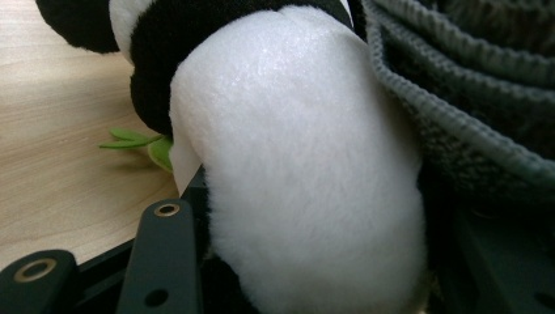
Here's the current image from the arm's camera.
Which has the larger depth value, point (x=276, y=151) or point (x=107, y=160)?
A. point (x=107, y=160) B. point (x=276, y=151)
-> A
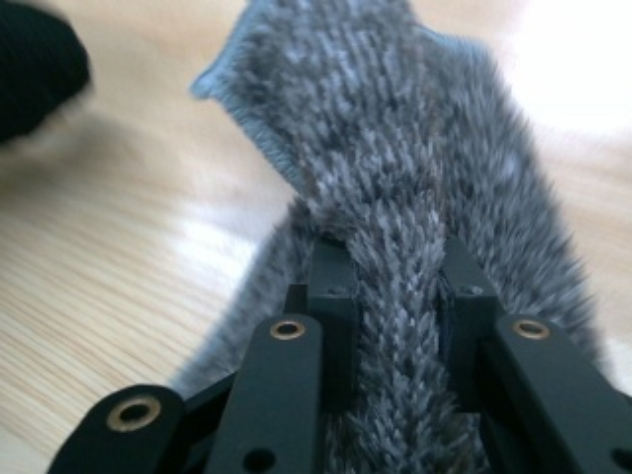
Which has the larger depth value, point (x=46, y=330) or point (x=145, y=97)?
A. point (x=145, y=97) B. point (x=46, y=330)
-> A
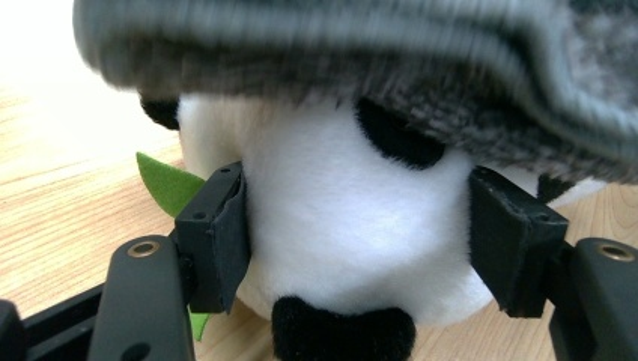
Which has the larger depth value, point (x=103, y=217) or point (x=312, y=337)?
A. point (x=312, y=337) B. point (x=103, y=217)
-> B
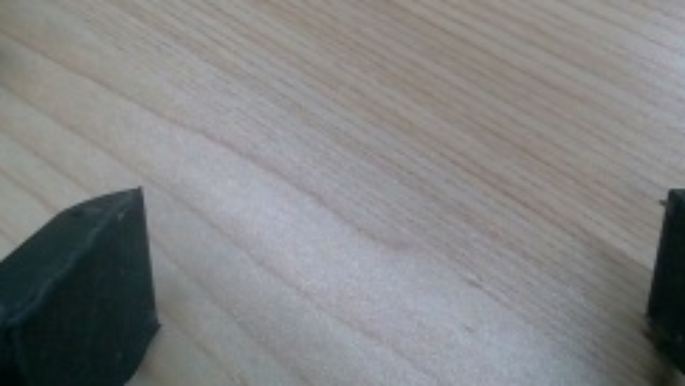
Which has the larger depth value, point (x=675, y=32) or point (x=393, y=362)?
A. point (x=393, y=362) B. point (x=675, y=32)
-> B
